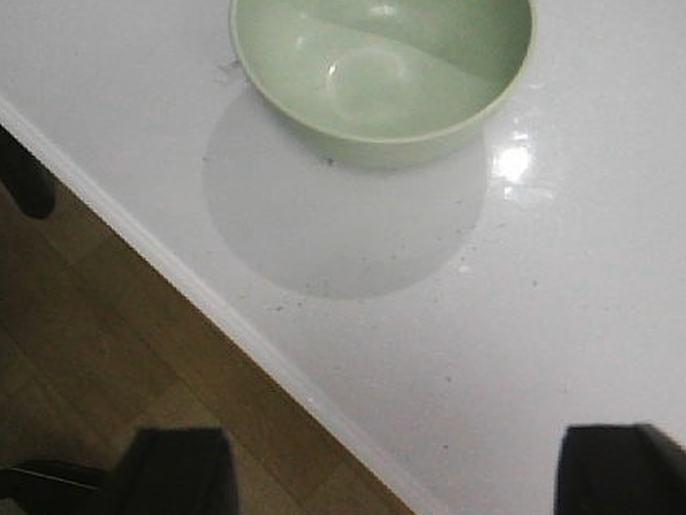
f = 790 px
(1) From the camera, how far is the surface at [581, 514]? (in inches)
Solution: 3.9 in.
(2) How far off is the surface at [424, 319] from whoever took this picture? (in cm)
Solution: 35.1 cm.
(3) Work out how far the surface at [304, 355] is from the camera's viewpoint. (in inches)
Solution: 13.5 in.
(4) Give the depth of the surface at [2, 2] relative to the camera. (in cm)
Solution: 42.8 cm.
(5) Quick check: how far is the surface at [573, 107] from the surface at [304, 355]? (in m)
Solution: 0.186 m.
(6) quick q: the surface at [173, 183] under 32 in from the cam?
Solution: Yes.
